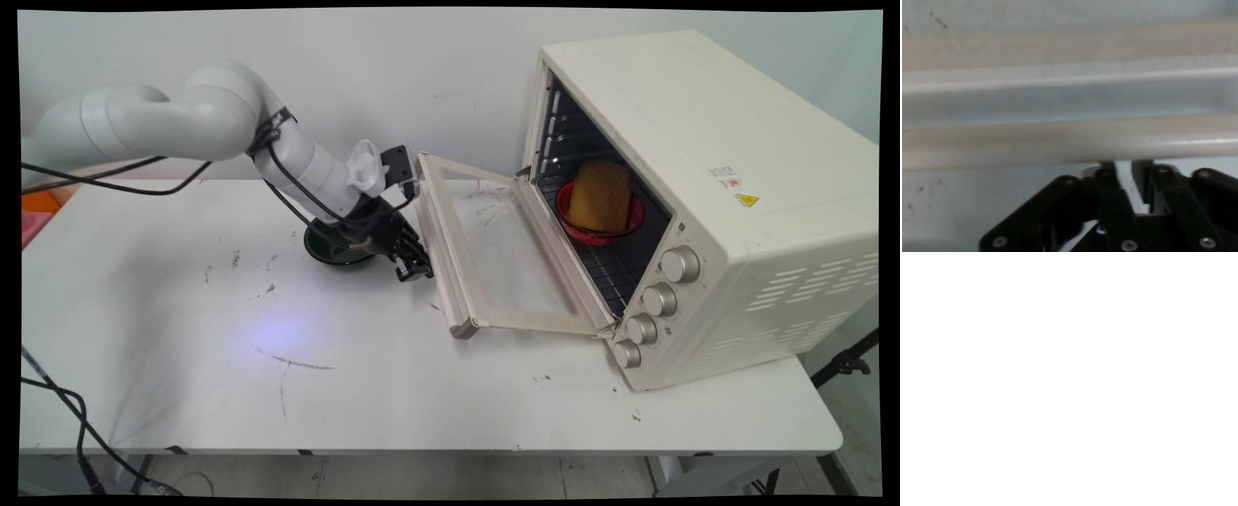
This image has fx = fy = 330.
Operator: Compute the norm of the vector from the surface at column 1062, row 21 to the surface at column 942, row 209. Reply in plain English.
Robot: Straight line: 7.7 inches.
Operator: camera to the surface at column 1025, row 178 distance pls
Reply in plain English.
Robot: Looks like 10.4 inches.
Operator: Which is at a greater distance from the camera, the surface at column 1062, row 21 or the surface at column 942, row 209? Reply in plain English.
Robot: The surface at column 1062, row 21 is the farther one.
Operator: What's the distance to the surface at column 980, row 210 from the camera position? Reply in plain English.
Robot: Somewhere near 10.3 inches.
